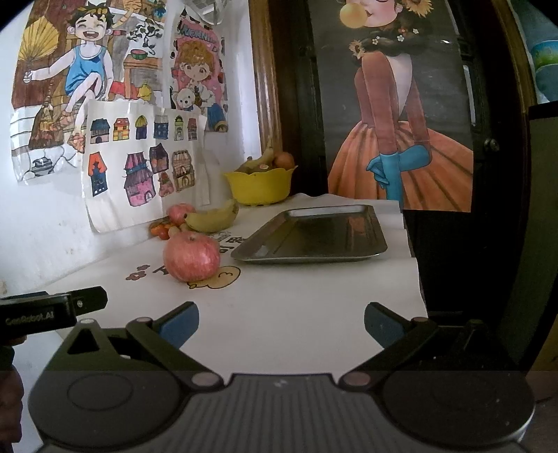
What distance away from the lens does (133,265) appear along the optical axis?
372 mm

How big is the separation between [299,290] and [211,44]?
78.9 cm

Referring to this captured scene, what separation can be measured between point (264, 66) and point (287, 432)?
93.5 cm

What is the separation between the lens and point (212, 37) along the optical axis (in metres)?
0.610

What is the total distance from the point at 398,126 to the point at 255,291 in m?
0.878

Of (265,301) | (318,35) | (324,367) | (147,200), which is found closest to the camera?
(324,367)

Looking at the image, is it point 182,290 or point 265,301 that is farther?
point 182,290

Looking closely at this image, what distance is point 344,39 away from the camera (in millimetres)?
774

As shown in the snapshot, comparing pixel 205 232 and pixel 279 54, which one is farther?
pixel 279 54

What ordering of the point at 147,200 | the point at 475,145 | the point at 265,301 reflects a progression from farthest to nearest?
the point at 475,145 → the point at 147,200 → the point at 265,301

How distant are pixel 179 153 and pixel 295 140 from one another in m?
0.490

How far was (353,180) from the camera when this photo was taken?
973 millimetres

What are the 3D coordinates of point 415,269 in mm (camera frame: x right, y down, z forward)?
(160, 31, 279)

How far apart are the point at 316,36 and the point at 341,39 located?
0.348 feet

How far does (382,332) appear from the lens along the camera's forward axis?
103 millimetres

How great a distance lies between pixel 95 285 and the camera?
30.0cm

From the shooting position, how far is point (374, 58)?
765mm

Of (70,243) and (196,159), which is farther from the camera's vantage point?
(196,159)

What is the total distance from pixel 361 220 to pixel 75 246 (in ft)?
1.761

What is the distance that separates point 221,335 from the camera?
207 millimetres

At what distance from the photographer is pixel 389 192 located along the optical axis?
0.931 meters

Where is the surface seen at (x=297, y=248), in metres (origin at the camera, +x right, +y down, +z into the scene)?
(0.025, 0.008, 0.389)

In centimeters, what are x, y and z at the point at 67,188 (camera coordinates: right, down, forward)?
(-36.7, -9.5, 32.8)
